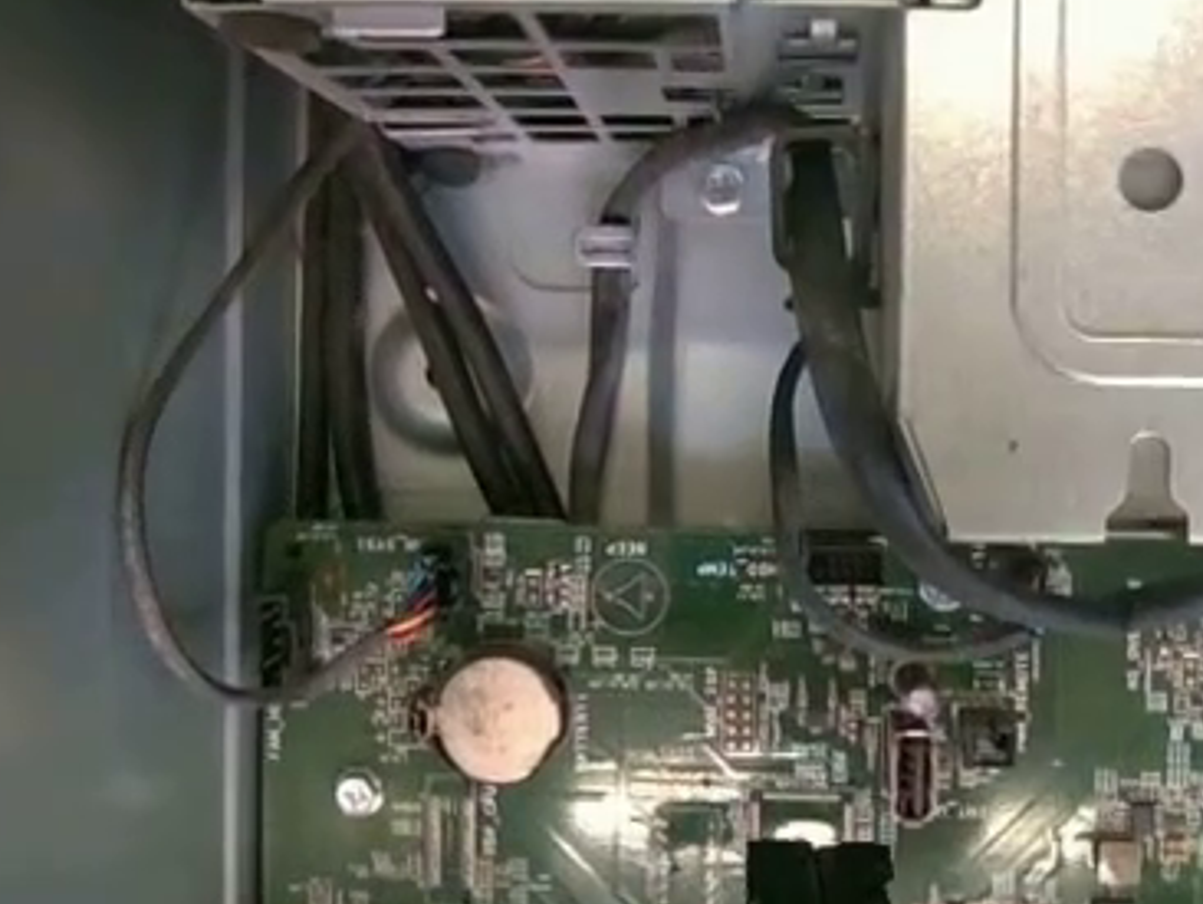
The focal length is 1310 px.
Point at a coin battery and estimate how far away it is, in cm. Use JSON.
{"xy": [497, 718], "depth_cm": 20.6}
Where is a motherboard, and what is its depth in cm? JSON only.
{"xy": [1198, 764], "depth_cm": 21.0}
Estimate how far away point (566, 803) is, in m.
0.21
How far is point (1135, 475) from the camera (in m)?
0.13
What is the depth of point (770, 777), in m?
0.21
